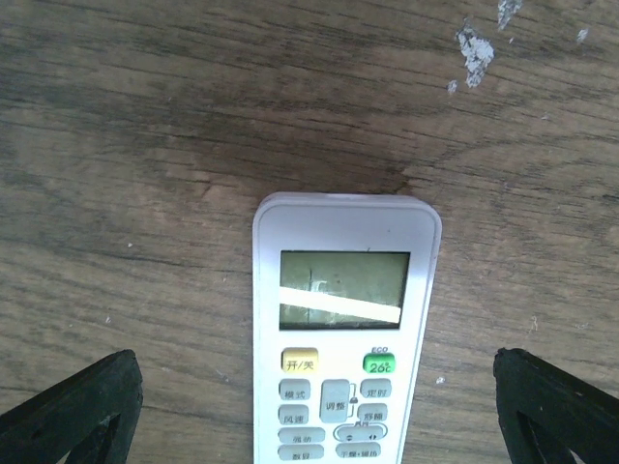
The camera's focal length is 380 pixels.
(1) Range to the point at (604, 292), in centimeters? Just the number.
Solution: 14.1
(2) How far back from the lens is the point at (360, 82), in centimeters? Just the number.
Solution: 11.0
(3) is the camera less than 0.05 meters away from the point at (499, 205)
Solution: no
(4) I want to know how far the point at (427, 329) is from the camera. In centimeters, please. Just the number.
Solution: 14.0
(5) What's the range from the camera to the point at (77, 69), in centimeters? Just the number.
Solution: 10.2
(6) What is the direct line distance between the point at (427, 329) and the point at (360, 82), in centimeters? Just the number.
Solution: 9.0
